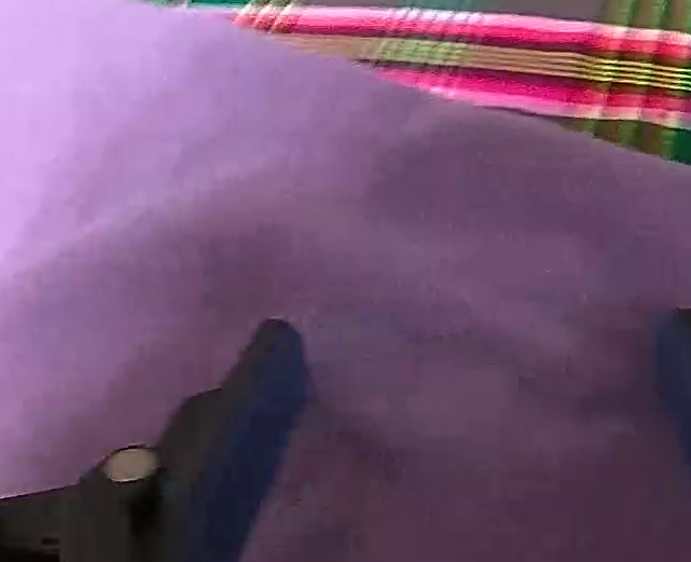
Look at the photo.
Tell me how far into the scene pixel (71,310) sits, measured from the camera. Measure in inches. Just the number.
6.3

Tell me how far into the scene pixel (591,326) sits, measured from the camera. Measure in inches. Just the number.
4.4

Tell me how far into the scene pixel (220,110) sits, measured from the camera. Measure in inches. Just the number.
7.0

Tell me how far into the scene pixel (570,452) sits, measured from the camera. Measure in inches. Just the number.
4.3

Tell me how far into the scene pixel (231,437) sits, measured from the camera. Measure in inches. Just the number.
3.5

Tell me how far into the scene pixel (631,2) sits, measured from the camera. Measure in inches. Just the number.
7.1

